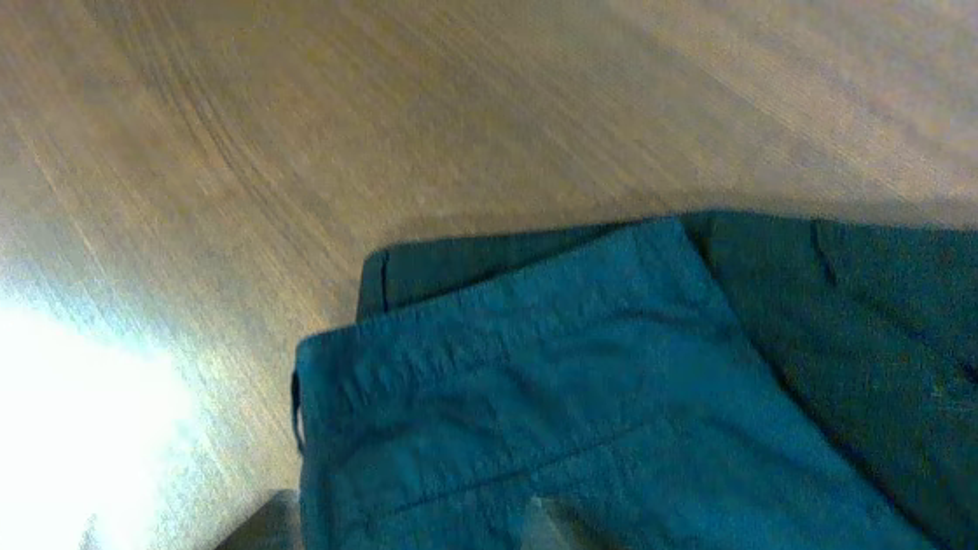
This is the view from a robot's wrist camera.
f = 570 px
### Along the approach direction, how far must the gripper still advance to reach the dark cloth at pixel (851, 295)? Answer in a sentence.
Ignoring sideways offset, the dark cloth at pixel (851, 295) is ahead of the fingertips along the tool axis by 17.9 centimeters.

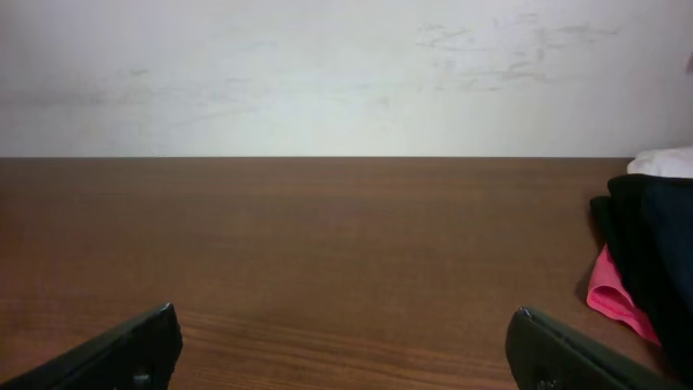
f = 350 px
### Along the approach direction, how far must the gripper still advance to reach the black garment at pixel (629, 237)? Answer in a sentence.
Ignoring sideways offset, the black garment at pixel (629, 237) is ahead of the fingertips along the tool axis by 20.0 centimeters.

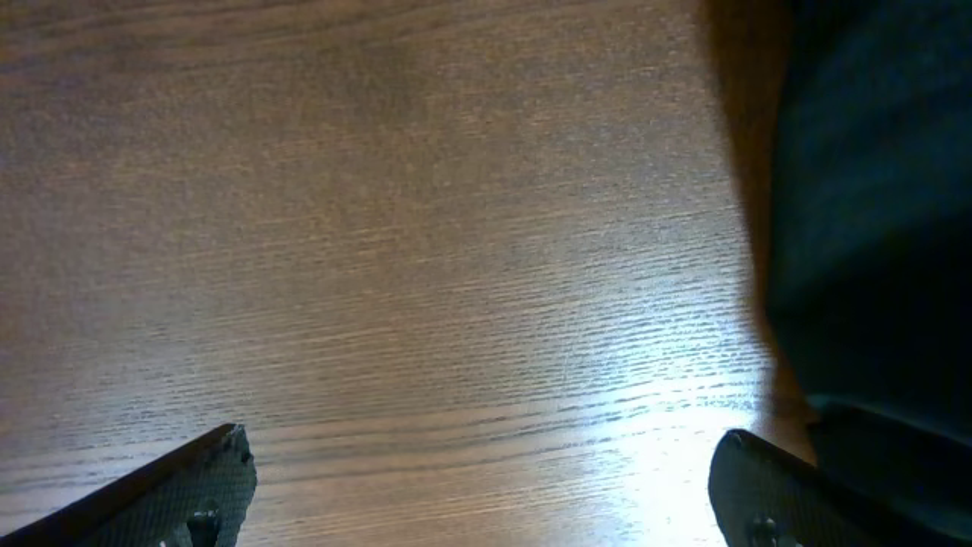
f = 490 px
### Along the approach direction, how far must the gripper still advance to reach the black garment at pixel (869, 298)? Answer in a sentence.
Ignoring sideways offset, the black garment is ahead of the fingertips along the tool axis by 7.3 centimeters.

